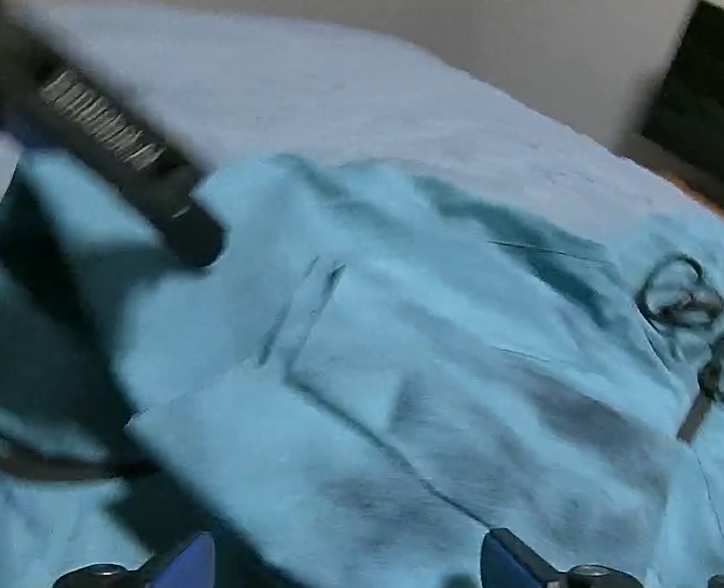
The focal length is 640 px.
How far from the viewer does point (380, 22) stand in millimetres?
2409

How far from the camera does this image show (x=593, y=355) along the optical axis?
34.2 cm

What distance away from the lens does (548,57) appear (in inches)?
82.90

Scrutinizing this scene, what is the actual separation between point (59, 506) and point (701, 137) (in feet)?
6.25

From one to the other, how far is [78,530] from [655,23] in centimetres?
218.9

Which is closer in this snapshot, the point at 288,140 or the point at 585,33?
the point at 288,140

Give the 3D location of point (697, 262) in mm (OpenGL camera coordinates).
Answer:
(262, 31, -457)

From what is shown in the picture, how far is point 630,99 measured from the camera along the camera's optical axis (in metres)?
1.93

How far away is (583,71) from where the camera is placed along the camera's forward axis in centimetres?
202.9

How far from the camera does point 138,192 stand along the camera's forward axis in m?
0.17

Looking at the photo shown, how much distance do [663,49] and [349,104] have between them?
1.71 meters

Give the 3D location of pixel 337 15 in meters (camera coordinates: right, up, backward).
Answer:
(-0.085, 1.061, -2.281)

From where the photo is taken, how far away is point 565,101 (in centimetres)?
209.3

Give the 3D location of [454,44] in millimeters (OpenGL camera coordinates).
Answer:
(359, 974, -2349)

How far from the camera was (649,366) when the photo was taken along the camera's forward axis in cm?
35.6

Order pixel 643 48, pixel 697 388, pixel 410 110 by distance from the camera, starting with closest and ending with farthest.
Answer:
pixel 697 388 < pixel 410 110 < pixel 643 48

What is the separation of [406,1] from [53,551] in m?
2.62

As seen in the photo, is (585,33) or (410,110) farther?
(585,33)

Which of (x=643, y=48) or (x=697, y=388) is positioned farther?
(x=643, y=48)

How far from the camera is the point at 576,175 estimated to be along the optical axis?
616 millimetres

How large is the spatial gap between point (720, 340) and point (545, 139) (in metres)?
0.38

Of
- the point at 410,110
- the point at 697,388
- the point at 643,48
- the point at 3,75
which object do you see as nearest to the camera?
the point at 3,75

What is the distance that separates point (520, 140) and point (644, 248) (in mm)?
227
